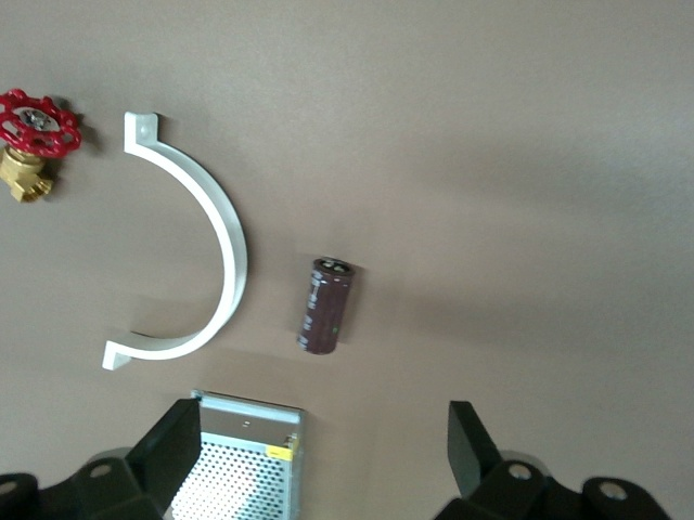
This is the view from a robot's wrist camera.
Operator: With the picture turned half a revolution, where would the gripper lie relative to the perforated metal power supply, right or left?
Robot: left
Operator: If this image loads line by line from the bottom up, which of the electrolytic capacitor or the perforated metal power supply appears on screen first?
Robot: the perforated metal power supply
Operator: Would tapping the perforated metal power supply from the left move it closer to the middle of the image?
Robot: yes
